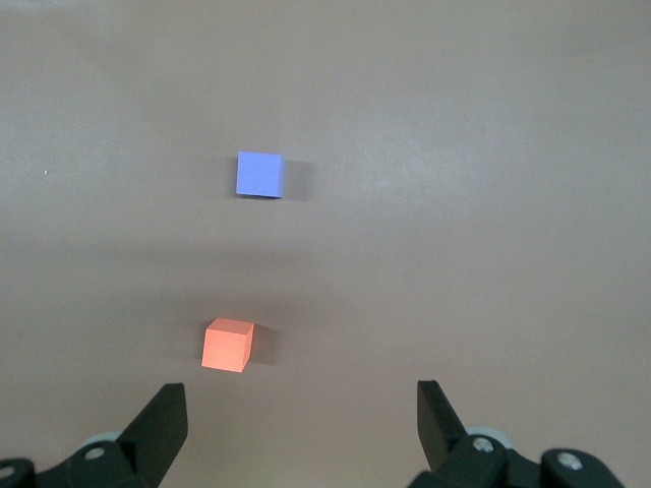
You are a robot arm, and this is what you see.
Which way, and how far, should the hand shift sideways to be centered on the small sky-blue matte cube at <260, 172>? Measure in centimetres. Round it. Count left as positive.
8
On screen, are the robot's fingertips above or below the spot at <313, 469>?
above
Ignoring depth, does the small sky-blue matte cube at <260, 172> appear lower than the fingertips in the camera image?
no
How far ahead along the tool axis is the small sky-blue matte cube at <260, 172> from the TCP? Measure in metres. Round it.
0.41
